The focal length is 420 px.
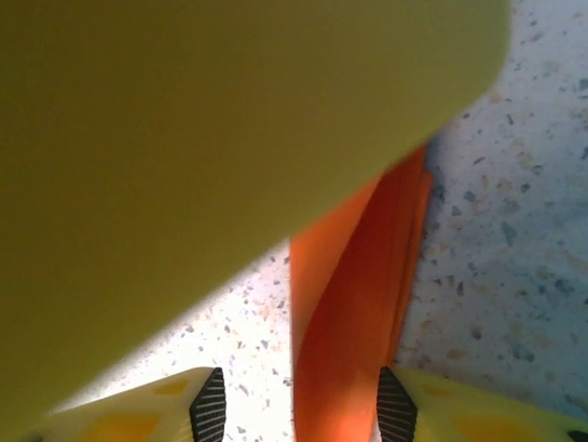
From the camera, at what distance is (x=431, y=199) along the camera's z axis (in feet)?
0.288

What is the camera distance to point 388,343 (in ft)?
0.313

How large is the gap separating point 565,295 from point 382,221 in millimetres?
37

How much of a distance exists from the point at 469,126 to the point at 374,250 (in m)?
0.033

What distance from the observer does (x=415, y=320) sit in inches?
3.62

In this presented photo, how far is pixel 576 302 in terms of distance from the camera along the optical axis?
72 millimetres

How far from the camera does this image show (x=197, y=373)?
0.083 metres

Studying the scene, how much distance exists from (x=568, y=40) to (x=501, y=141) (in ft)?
0.061

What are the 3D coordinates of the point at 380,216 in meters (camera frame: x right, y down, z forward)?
(0.019, -0.001, 0.094)

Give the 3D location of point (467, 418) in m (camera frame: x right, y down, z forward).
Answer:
(0.029, 0.032, 0.068)

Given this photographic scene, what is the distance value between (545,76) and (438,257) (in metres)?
0.038

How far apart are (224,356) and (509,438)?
0.092 meters

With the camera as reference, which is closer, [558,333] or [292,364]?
[558,333]

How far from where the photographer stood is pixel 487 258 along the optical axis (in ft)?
0.266

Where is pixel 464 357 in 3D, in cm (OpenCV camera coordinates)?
(3.5, 2.8, 8.5)

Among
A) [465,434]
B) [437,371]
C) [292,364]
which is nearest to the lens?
[465,434]

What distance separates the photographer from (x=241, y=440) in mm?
134

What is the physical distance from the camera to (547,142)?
0.240 ft

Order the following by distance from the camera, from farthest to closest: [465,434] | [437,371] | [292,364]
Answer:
[292,364]
[437,371]
[465,434]

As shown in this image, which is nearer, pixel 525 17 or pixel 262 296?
pixel 525 17

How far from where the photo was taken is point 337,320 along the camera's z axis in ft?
0.340

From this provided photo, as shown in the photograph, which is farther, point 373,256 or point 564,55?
point 373,256

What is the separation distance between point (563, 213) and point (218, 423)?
77 millimetres
